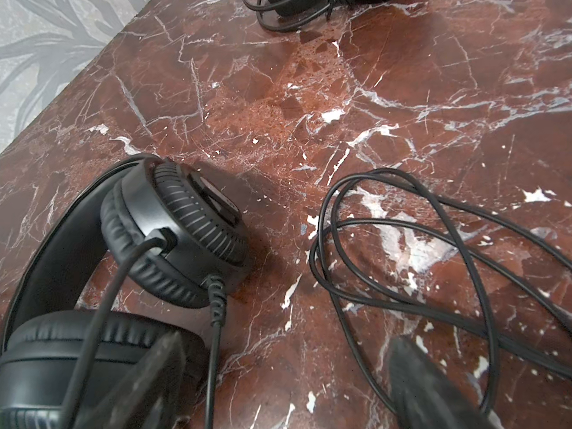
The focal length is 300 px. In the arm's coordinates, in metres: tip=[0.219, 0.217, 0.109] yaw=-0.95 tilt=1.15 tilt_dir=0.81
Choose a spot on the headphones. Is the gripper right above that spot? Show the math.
Headphones: pixel (152, 199)
Where the gripper would land: (344, 379)
Gap right in the image ≈ -0.072 m
Gap up in the image ≈ 0.071 m
Image right, in the arm's axes = (cos(yaw), sin(yaw)) = (cos(-0.95), sin(-0.95)) = (0.582, -0.813)
Image up, in the arm's axes = (-sin(yaw), cos(yaw)) = (0.813, 0.582)
Move = gap right · image right + gap up · image up = -0.072 · (0.582, -0.813) + 0.071 · (0.813, 0.582) = (0.016, 0.100) m
New position = tip + move = (0.219, 0.217) + (0.016, 0.100) = (0.235, 0.317) m
Distance to move = √(0.016² + 0.100²) = 0.101 m
Lined up (within 0.02 m)? 0.101 ≥ 0.02, so no
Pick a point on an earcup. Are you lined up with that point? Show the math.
Earcup: pixel (34, 367)
Where the gripper would land: (344, 379)
Gap right in the image ≈ -0.118 m
Gap up in the image ≈ 0.001 m
Image right, in the arm's axes = (cos(yaw), sin(yaw)) = (cos(-0.95), sin(-0.95)) = (0.582, -0.813)
Image up, in the arm's axes = (-sin(yaw), cos(yaw)) = (0.813, 0.582)
Move = gap right · image right + gap up · image up = -0.118 · (0.582, -0.813) + 0.001 · (0.813, 0.582) = (-0.068, 0.097) m
New position = tip + move = (0.219, 0.217) + (-0.068, 0.097) = (0.151, 0.314) m
Distance to move = √((-0.068)² + 0.097²) = 0.118 m
Lined up (within 0.02 m)? 0.118 ≥ 0.02, so no
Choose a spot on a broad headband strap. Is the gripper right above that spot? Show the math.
Broad headband strap: pixel (72, 248)
Where the gripper would land: (344, 379)
Gap right in the image ≈ -0.229 m
Gap up in the image ≈ 0.101 m
Image right, in the arm's axes = (cos(yaw), sin(yaw)) = (cos(-0.95), sin(-0.95)) = (0.582, -0.813)
Image up, in the arm's axes = (-sin(yaw), cos(yaw)) = (0.813, 0.582)
Move = gap right · image right + gap up · image up = -0.229 · (0.582, -0.813) + 0.101 · (0.813, 0.582) = (-0.051, 0.245) m
New position = tip + move = (0.219, 0.217) + (-0.051, 0.245) = (0.168, 0.462) m
Distance to move = √((-0.051)² + 0.245²) = 0.250 m
Lined up (within 0.02 m)? 0.250 ≥ 0.02, so no
